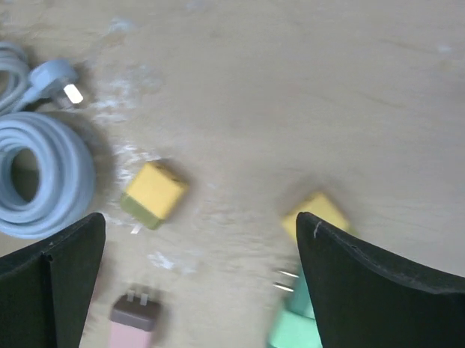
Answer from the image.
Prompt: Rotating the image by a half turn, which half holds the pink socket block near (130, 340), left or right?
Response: right

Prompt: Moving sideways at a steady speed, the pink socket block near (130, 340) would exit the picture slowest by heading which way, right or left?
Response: right

